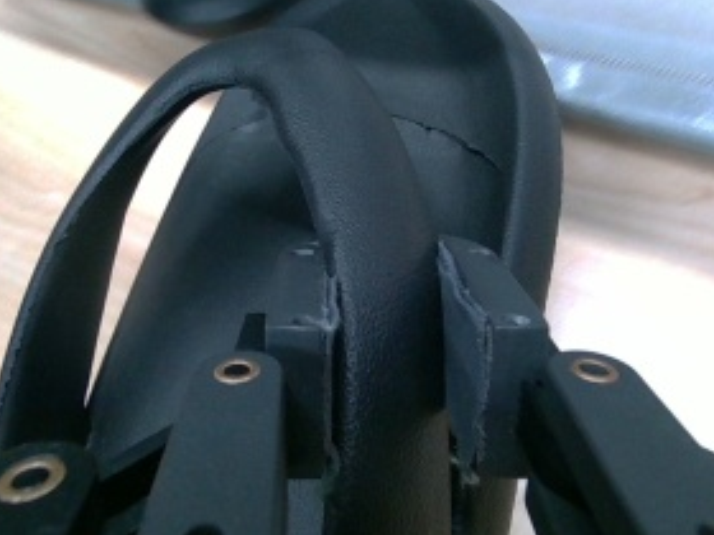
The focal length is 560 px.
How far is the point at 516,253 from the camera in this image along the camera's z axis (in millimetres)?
106

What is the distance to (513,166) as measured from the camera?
0.116 m

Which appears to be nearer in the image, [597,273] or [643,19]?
[597,273]

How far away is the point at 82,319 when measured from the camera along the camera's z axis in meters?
0.167

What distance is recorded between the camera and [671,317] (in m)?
0.163

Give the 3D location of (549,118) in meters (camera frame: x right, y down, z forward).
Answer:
(0.044, -0.035, 0.129)

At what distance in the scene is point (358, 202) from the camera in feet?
0.285

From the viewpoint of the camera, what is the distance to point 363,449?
0.078m

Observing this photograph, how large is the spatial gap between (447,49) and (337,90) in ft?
0.259

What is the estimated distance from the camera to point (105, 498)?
59mm

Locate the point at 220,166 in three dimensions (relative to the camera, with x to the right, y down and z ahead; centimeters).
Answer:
(-4.3, -3.2, 17.3)

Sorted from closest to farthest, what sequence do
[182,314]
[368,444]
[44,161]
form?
1. [368,444]
2. [182,314]
3. [44,161]

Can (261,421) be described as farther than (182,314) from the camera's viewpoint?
No

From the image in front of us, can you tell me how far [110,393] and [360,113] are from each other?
0.405 ft

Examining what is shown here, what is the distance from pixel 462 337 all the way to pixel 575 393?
0.017 m

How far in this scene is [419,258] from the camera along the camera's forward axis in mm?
88

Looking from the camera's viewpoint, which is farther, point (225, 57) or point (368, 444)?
point (225, 57)

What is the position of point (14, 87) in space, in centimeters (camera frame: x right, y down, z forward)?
(-18.5, -9.7, 28.8)

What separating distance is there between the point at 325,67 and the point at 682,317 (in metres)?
0.128

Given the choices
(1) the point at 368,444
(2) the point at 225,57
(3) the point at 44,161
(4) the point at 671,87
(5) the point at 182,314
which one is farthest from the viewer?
(3) the point at 44,161

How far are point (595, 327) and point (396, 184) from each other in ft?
0.343

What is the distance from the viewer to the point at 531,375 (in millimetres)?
72

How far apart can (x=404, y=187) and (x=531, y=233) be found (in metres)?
0.033
